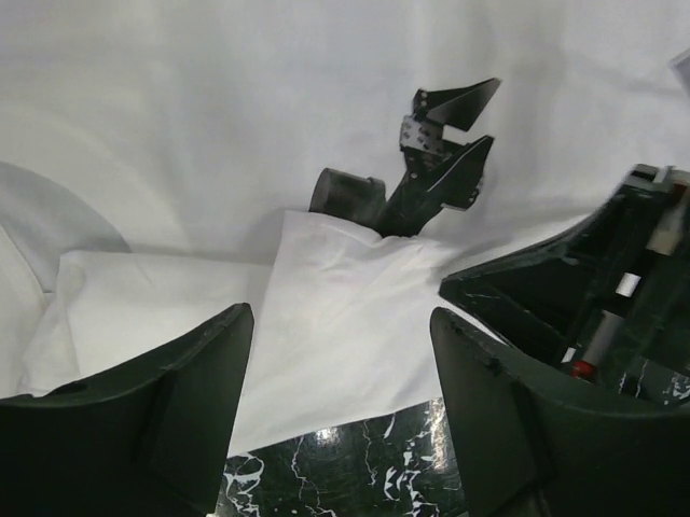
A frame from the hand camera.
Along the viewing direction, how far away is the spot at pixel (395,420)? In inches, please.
12.2
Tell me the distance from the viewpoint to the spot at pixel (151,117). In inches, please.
7.4
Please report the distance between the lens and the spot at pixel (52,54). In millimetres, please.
168
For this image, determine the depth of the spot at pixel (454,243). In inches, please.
10.7
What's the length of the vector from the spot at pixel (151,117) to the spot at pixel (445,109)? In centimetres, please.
15.4
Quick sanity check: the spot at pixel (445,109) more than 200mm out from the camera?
Yes
